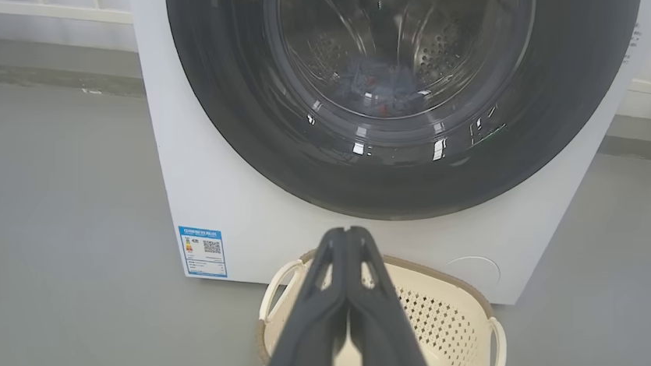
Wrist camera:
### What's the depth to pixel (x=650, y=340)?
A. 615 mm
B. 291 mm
A

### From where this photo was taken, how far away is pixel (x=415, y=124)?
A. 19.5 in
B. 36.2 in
A

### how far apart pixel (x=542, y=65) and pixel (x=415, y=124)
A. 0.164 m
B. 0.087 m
A

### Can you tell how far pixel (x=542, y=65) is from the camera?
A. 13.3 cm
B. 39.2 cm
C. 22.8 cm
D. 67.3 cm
B

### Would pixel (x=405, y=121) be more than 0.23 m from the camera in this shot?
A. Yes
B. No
A

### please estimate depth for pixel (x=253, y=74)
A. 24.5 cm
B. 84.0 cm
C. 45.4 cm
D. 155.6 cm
C

